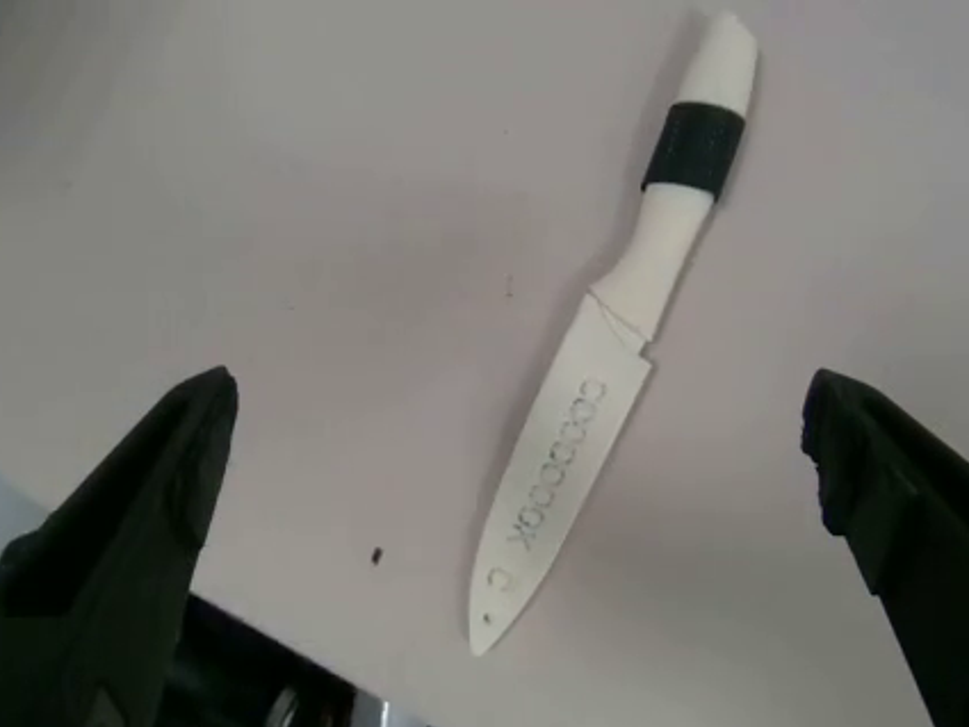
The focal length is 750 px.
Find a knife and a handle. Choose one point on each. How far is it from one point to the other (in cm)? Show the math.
Knife: pixel (584, 399), depth ≈ 21.6 cm
Handle: pixel (696, 146), depth ≈ 21.0 cm
Difference across the image ≈ 7.8 cm
Depth difference = 21.6 − 21.0 = 0.6 cm
Distance = √(difference across the image² + depth difference²) = √(7.8² + 0.6²) = 7.8 cm
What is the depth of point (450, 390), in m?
0.229
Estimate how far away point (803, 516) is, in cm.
20.7
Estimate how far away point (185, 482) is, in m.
0.099
